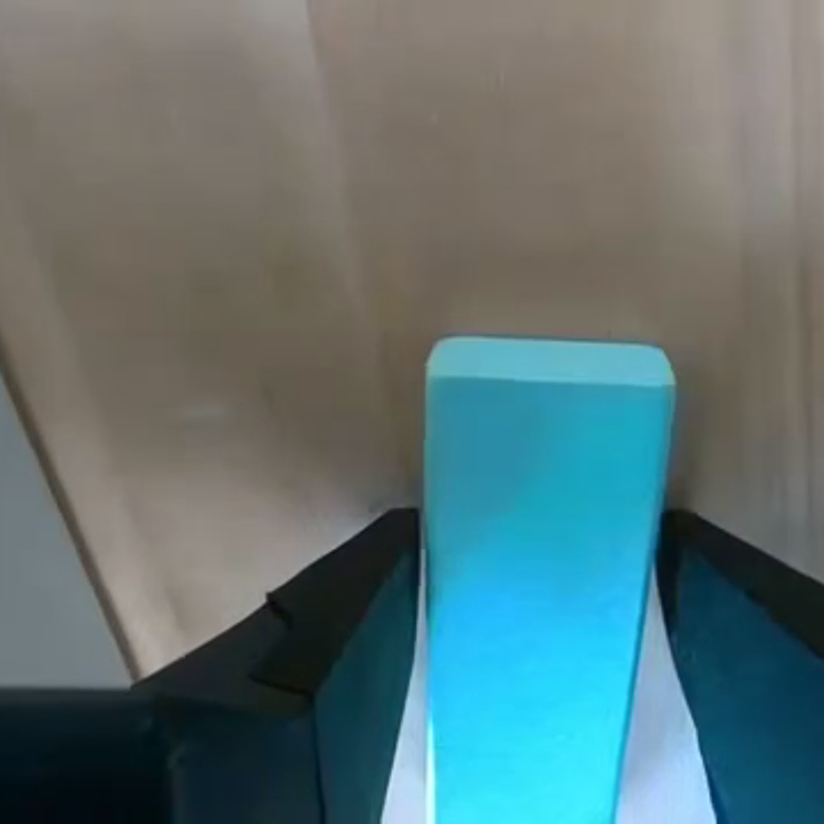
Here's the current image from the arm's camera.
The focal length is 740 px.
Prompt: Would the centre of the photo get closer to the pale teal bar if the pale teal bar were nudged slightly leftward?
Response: yes

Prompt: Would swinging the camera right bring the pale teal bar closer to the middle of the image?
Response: yes

